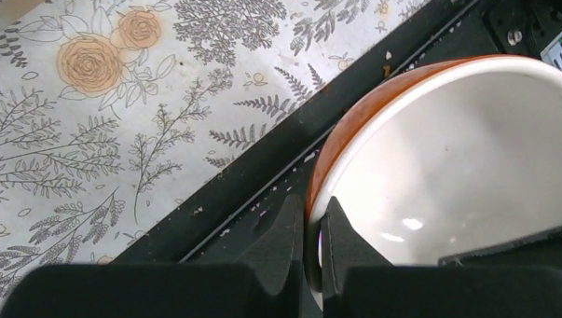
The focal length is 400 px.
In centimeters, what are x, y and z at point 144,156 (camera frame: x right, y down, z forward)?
(-9.6, -0.2, 29.8)

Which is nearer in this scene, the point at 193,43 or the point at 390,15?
the point at 193,43

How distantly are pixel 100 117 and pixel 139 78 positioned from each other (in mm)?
38

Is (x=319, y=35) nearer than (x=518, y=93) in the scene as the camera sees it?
No

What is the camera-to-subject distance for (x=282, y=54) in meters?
0.318

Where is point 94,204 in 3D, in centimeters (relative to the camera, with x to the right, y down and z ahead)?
(-12.8, 3.1, 29.2)

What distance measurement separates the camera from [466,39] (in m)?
0.361

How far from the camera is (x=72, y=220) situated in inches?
11.39

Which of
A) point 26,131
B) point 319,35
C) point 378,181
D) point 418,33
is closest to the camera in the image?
point 378,181

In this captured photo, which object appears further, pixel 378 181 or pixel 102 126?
pixel 102 126

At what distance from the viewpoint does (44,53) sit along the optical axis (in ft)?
0.906

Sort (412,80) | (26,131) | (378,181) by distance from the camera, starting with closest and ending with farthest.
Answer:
(412,80)
(378,181)
(26,131)

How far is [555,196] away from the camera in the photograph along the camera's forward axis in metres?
0.153

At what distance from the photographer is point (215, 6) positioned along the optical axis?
30.2 cm

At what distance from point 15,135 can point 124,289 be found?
29.1 cm

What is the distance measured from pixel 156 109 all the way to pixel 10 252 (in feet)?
0.430

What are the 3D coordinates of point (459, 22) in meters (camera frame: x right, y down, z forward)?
(0.168, -0.128, 0.358)

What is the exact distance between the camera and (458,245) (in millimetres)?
178

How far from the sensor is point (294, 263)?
0.084 m

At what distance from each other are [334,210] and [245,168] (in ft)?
0.672

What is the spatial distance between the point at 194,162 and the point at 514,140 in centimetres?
22.0

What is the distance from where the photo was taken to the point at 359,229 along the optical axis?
171mm

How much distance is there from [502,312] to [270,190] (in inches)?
11.63
